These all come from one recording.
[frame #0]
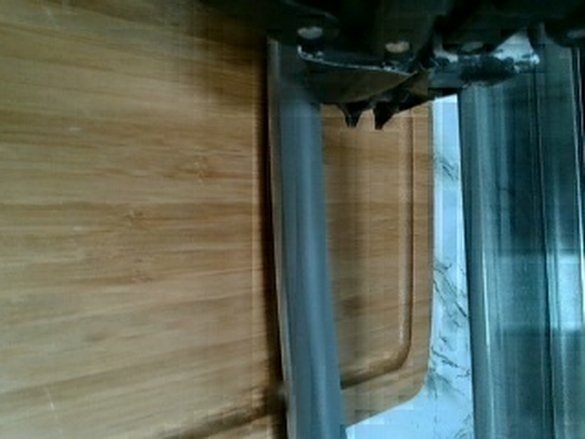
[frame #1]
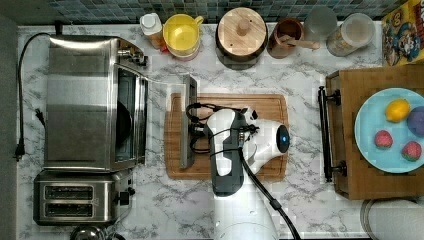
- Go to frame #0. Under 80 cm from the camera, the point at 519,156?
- yes
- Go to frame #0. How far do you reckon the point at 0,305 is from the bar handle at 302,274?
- My estimate is 8.5 cm.
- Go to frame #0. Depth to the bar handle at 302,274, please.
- About 17.5 cm from the camera.
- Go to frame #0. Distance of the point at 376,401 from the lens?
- I'd estimate 22.2 cm.
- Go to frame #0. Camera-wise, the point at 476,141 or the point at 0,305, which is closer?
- the point at 0,305
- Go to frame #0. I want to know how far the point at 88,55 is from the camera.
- I'd say 14.5 cm.
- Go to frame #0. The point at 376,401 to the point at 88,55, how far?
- Around 16.1 cm.
